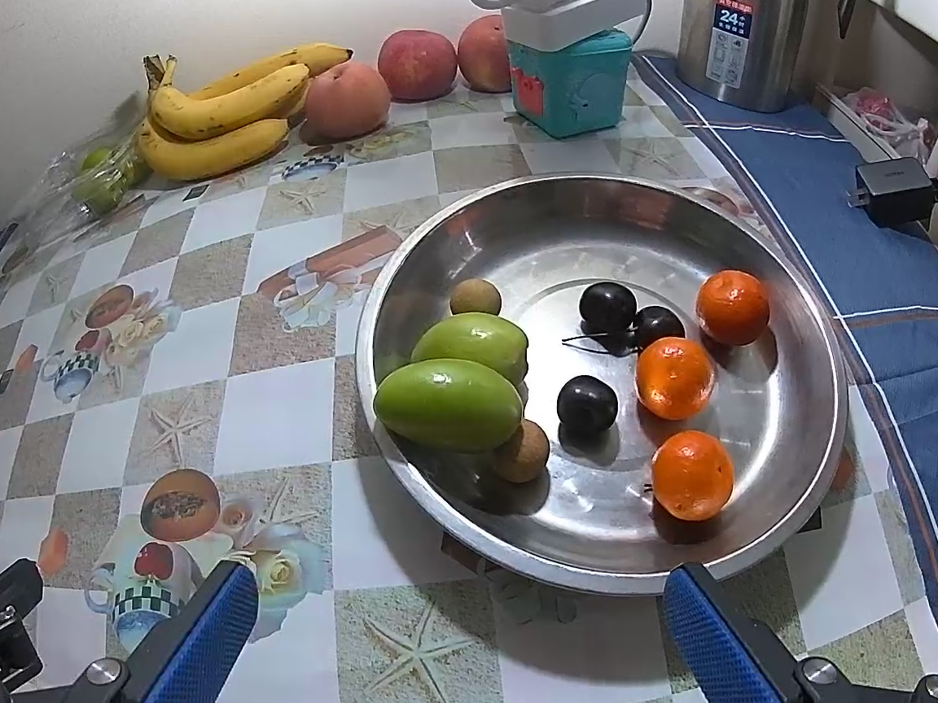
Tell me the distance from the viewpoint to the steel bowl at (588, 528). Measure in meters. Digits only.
0.200

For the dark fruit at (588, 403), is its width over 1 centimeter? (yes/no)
Yes.

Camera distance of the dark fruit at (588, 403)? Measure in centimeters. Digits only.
20.6

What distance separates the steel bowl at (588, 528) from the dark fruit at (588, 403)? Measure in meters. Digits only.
0.052

